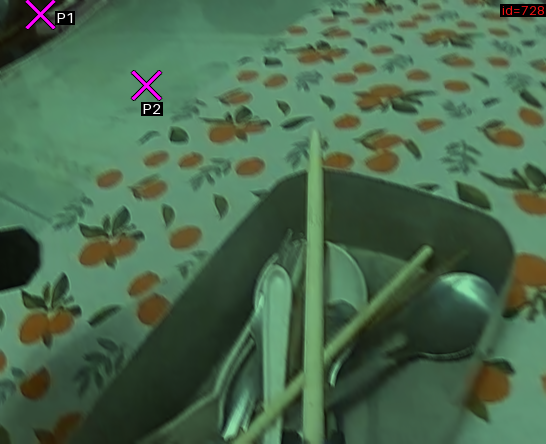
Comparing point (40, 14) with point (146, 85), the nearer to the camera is point (146, 85).
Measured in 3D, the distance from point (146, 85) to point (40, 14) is 139 centimeters.
